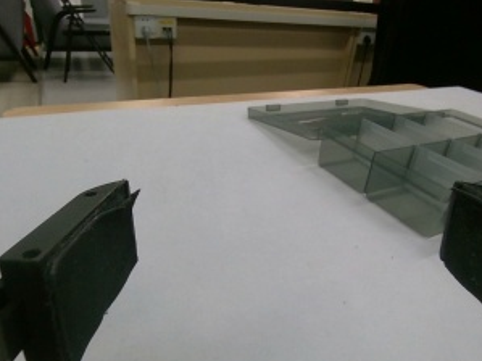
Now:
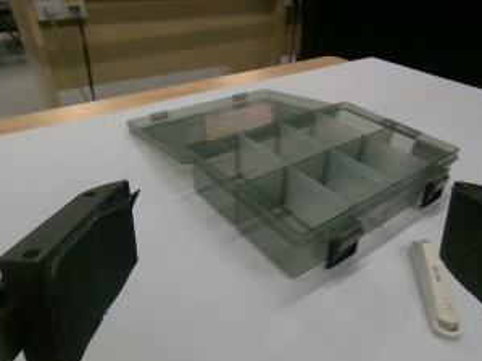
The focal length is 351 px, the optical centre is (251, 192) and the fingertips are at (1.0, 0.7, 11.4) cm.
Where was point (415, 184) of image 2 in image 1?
out of view
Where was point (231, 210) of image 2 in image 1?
[362, 180]
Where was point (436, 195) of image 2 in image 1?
out of view
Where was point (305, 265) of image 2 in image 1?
[438, 228]
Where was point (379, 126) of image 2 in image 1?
out of view
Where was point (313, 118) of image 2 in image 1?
[424, 118]
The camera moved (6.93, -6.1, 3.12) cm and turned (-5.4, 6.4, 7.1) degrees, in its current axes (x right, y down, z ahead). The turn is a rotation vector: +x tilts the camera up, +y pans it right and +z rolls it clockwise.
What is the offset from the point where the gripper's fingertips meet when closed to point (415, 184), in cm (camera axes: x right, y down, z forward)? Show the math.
In image 1: out of view, so can't triangulate
Estimated depth: about 26.9 cm
Right of the camera = (x - centre x) * depth / focal length = (415 - 251) * 26.9 / 351 = 12.6 cm
Down from the camera = (y - centre y) * depth / focal length = (184 - 192) * 26.9 / 351 = -0.6 cm
Offset = (right, down, depth) - fingertips = (12.6, -0.6, 26.9) - (1.0, 0.7, 11.4) = (11.6, -1.3, 15.5) cm
Between the fingers? no
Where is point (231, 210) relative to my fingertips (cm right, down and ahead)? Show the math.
In image 1: (362, 180)
Lens distortion: small
With the camera's turn undone = (362, 180) rotated by (5.4, -6.4, -7.1) degrees = (317, 136)
Disparity in x = 317 - 231 = 86 px
Pixels from centre = 317 - 251 = 66 px
Depth = (focal length * move right - pixels from centre * move ahead) / disparity = (351 * 6.93 - 66 * 3.12) / 86 = (2432.43 - 205.92) / 86 = 2226.51 / 86 = 25.9 cm
Right of the camera = (x - centre x) * depth / focal length = (231 - 251) * 25.9 / 351 = -1.5 cm
Down from the camera = (y - centre y) * depth / focal length = (210 - 192) * 25.9 / 351 = 1.3 cm
Offset = (right, down, depth) - fingertips = (-1.5, 1.3, 25.9) - (1.0, 0.7, 11.4) = (-2.5, 0.6, 14.5) cm
Between the fingers? no
